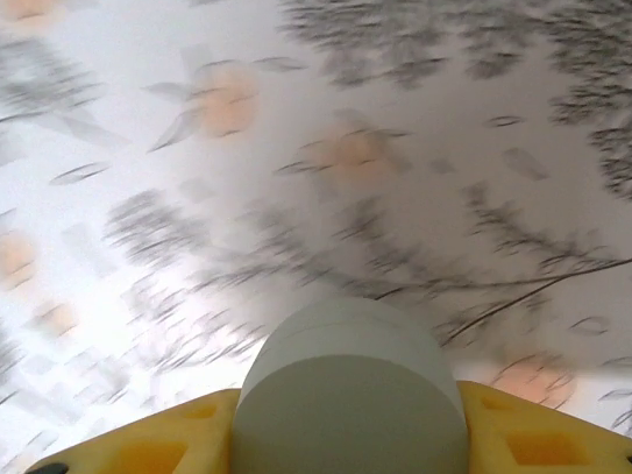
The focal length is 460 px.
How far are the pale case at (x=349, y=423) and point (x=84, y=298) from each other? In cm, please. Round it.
8 centimetres.
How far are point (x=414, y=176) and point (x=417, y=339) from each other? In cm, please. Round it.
3 centimetres.
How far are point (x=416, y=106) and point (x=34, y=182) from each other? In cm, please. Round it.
9 centimetres.
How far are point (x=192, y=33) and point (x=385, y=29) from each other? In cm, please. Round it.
4 centimetres.
